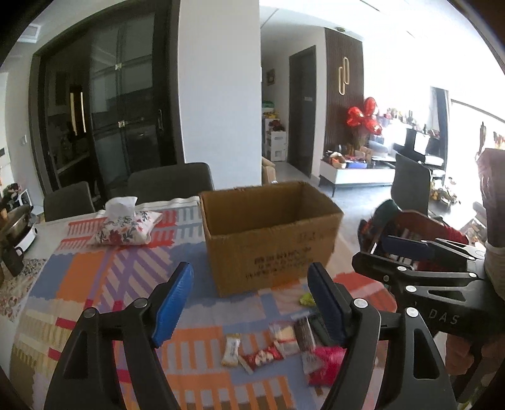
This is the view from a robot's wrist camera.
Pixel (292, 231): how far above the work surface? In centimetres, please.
13.5 cm
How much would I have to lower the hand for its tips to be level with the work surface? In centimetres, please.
21.0 cm
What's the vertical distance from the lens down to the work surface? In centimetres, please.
30.8 cm
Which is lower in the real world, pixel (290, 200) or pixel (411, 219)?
pixel (411, 219)
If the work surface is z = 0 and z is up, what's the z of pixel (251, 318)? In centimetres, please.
0.0 cm
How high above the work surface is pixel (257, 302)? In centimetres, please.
0.0 cm
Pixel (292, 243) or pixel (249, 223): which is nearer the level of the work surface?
pixel (249, 223)
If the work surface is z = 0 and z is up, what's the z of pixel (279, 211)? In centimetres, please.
8.1 cm
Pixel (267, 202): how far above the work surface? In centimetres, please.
11.1 cm
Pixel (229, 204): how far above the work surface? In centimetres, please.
11.9 cm
